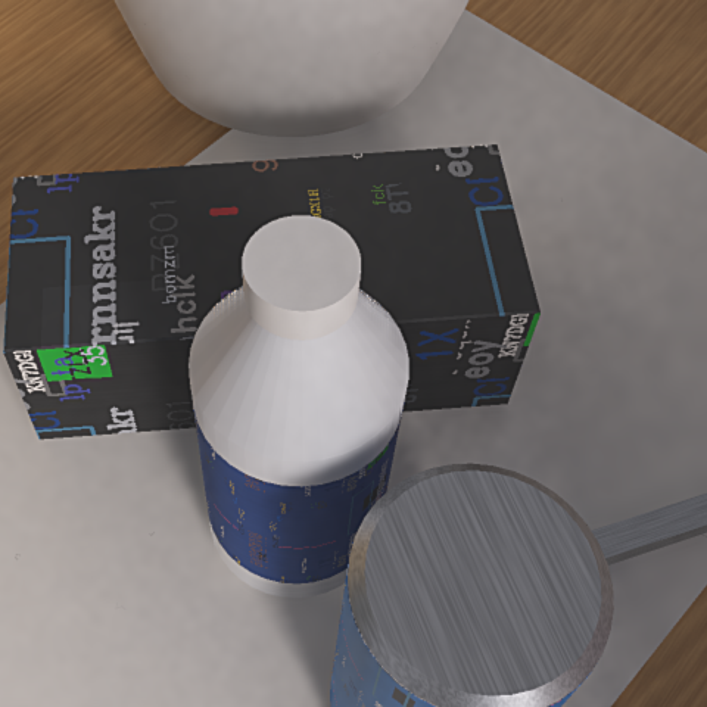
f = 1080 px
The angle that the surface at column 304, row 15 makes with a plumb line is 9°.
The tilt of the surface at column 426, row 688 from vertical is 45°.
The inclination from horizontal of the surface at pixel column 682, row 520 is 0°.
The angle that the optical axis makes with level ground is 58°.
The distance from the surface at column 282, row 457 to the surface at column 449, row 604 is 61 millimetres.
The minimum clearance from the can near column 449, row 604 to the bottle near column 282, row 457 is 17 millimetres.
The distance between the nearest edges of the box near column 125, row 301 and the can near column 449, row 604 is 80 millimetres.
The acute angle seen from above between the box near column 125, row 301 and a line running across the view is 7°.
